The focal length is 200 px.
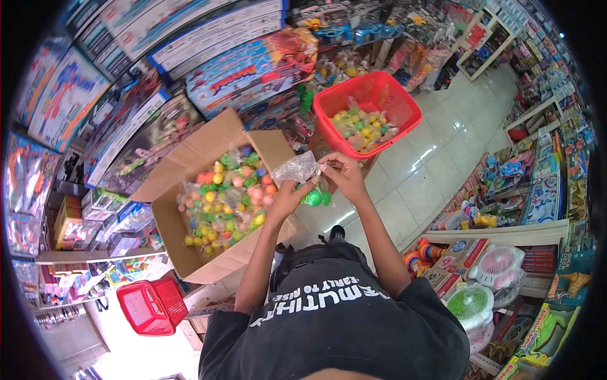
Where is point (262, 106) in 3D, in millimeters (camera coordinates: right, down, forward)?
(-179, -361, 773)

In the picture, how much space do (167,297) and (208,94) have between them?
2.901 feet

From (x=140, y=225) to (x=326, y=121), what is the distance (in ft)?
3.717

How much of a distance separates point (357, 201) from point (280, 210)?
0.168m

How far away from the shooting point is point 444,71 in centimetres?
125.8

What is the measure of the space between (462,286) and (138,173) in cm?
138.0

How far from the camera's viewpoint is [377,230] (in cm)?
39.6

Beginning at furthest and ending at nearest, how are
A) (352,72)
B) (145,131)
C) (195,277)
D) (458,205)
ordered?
(458,205), (352,72), (195,277), (145,131)

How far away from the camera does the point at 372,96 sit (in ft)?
2.640

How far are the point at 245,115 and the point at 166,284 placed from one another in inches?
35.53

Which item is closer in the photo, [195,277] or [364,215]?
[364,215]

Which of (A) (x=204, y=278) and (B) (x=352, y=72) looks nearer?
(A) (x=204, y=278)

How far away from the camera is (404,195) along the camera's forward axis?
1475 millimetres

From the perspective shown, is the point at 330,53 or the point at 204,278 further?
the point at 330,53

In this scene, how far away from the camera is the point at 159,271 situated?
1309 millimetres

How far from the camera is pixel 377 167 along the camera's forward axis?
4.913 ft

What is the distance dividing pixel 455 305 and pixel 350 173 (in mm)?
722

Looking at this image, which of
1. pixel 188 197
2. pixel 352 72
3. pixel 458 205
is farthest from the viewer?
pixel 458 205

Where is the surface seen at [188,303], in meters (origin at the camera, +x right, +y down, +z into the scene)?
(-1.004, 0.971, 1.256)

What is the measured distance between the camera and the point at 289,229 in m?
0.637

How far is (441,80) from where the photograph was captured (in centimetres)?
134.7

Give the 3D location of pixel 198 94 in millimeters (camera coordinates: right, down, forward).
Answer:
(-294, -268, 435)

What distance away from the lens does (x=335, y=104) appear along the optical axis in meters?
0.876
